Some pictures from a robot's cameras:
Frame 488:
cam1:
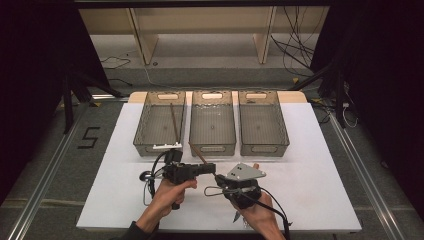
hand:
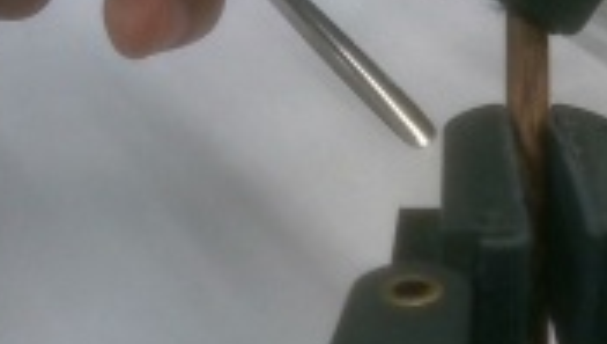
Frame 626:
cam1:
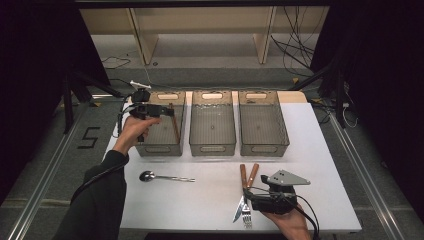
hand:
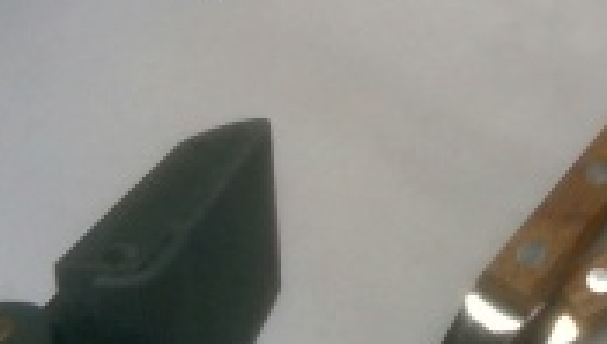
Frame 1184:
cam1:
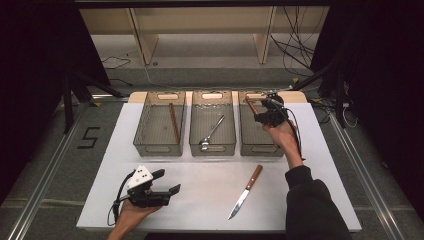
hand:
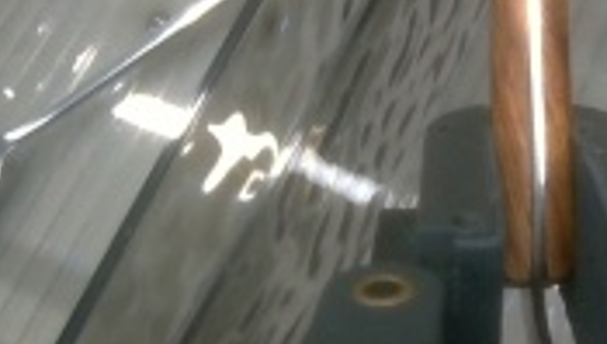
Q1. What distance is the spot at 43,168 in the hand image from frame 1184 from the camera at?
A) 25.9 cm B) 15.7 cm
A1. A

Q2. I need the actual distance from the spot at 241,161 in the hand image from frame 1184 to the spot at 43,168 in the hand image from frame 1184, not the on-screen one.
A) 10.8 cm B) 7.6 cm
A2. A

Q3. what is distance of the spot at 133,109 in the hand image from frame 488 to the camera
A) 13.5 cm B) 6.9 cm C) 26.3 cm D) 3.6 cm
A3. C

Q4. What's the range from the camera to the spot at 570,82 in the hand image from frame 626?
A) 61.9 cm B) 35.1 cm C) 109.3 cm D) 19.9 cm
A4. D

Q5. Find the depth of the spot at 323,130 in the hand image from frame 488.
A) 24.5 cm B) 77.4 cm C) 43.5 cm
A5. A

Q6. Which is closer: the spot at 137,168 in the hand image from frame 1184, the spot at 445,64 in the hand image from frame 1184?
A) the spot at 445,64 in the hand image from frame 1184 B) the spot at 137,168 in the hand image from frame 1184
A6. A

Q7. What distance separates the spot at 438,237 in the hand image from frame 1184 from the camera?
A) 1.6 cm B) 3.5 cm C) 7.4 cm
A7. C

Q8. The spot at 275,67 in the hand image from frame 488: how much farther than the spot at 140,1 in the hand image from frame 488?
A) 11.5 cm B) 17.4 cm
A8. A

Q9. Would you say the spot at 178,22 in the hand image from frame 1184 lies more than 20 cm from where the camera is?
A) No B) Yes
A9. B

